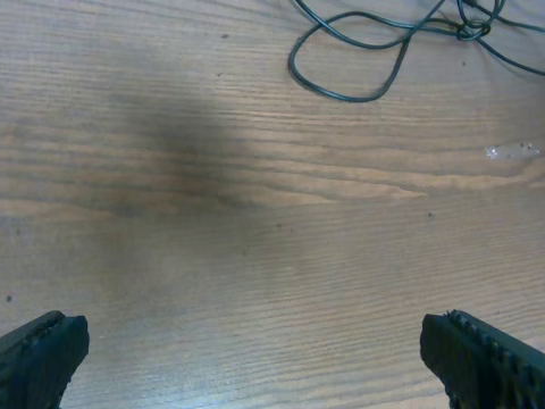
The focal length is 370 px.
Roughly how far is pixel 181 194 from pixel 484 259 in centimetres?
29.2

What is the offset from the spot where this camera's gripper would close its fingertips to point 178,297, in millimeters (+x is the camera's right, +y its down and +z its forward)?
(-63, 33, 168)

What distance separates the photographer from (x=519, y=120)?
452 mm

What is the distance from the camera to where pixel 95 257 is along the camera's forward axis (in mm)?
254

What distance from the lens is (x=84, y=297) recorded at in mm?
244

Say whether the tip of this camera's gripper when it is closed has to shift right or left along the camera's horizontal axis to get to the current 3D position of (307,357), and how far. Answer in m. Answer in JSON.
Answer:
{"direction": "right", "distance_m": 0.031}

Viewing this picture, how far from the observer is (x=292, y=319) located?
28.4 centimetres

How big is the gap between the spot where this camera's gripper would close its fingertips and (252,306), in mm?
188

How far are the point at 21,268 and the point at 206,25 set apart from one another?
0.871ft

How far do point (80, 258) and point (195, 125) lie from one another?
0.140 meters

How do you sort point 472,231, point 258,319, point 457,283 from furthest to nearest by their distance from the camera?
point 472,231, point 457,283, point 258,319

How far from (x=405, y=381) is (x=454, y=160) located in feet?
0.748

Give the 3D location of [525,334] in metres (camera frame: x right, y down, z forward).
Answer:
(0.234, 0.120, 0.348)

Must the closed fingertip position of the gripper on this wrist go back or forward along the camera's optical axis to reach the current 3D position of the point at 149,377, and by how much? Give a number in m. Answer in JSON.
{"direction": "forward", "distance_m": 0.145}

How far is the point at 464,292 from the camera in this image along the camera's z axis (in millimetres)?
342

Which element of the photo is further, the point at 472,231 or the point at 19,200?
the point at 472,231

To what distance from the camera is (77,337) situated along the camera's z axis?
9.6cm

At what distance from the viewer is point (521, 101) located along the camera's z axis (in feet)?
1.528

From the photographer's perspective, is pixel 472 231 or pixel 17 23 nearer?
pixel 17 23

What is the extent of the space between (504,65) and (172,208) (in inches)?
18.16

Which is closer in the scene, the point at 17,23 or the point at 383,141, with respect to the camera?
the point at 17,23

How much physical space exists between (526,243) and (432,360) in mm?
364

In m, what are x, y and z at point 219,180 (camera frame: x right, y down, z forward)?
(-0.044, -0.020, 0.304)

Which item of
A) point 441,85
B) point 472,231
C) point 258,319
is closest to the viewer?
point 258,319

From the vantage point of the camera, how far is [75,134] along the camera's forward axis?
279 mm

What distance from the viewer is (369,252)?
0.325 metres

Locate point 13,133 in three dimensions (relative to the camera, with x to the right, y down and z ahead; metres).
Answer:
(-0.193, -0.053, 0.264)
